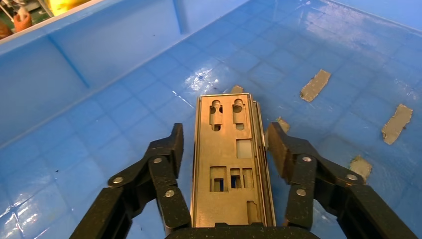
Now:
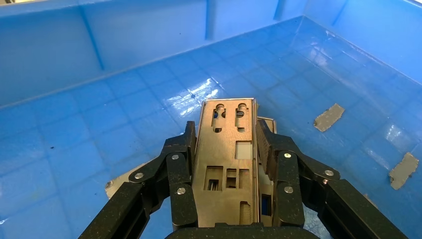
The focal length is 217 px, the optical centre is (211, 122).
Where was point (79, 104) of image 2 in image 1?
[74, 125]
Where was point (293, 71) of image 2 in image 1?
[274, 45]
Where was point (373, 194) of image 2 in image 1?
[367, 154]
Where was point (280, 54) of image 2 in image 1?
[259, 30]
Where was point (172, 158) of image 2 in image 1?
[154, 161]
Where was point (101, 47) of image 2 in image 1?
[80, 67]
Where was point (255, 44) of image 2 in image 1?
[232, 26]
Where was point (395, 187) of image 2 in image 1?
[389, 142]
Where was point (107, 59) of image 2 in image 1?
[90, 78]
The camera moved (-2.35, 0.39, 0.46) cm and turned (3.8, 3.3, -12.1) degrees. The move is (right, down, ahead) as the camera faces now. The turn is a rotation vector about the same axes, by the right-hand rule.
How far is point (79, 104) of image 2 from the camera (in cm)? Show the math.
In image 1: (74, 125)
Lens distortion: small
Corrected for the turn = (74, 125) rotated by (-3.8, -3.3, 12.1) degrees = (57, 108)
Disparity in x = 57 - 79 = -22 px
Pixels from centre = 57 - 211 = -154 px
Depth = (focal length × move right - pixels from centre × move ahead) / disparity = (217 × (-2.35) - (-154) × 0.46) / (-22) = (-509.95 - (-70.84)) / (-22) = -439.11 / (-22) = 20.0 cm
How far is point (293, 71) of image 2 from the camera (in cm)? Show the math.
In image 1: (274, 45)
Lens distortion: small
Corrected for the turn = (274, 45) rotated by (-3.8, -3.3, 12.1) degrees = (272, 75)
Disparity in x = 272 - 293 = -21 px
Pixels from centre = 272 - 211 = 61 px
Depth = (focal length × move right - pixels from centre × move ahead) / disparity = (217 × (-2.35) - 61 × 0.46) / (-21) = (-509.95 - 28.06) / (-21) = -538.01 / (-21) = 25.6 cm
